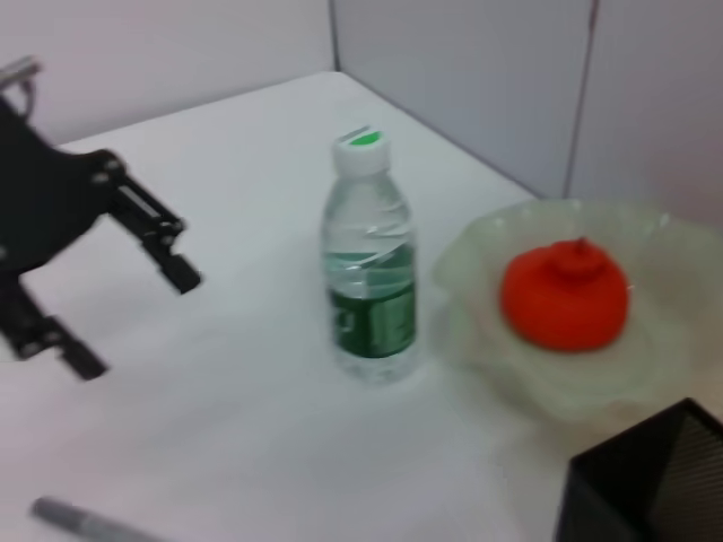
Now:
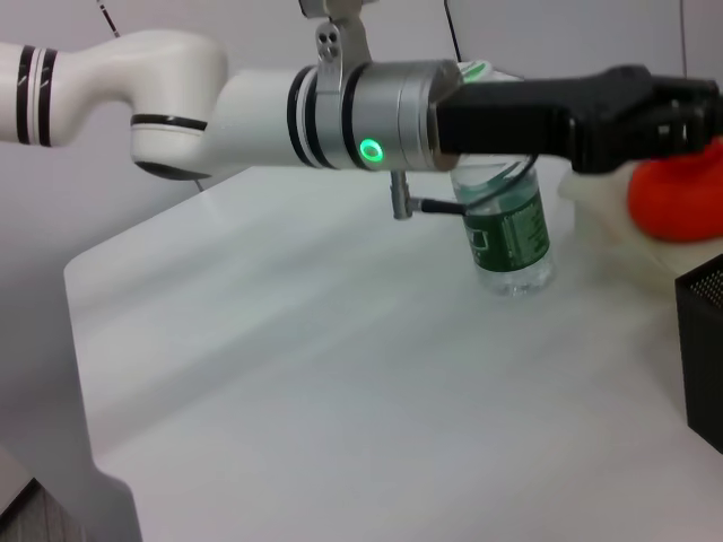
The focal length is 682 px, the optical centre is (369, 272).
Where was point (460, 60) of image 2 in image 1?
[338, 68]
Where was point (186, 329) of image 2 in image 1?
out of view
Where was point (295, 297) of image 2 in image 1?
[111, 336]
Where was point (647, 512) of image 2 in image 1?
out of view
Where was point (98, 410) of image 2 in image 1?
out of view
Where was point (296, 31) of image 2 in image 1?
out of view
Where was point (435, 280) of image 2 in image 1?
[284, 344]
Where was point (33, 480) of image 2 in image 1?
out of view
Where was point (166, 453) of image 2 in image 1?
out of view
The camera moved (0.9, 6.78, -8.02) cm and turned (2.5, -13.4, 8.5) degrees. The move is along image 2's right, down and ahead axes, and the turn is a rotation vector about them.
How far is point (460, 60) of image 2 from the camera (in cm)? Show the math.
In image 1: (338, 68)
Lens distortion: small
Without the rotation = (338, 68) rotated by (-2.5, 13.4, -8.5) degrees = (470, 93)
Shift in y = 93 - 60 = 33 px
Pixels from centre = 93 - 272 = -179 px
Depth = (focal length * move down - pixels from centre * move ahead) / shift = (682 * 6.78 - (-179) * (-8.02)) / 33 = (4623.96 - 1435.58) / 33 = 3188.38 / 33 = 96.6 cm
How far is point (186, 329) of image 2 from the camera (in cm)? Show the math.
In image 1: out of view, so can't triangulate
Estimated depth: about 64.4 cm
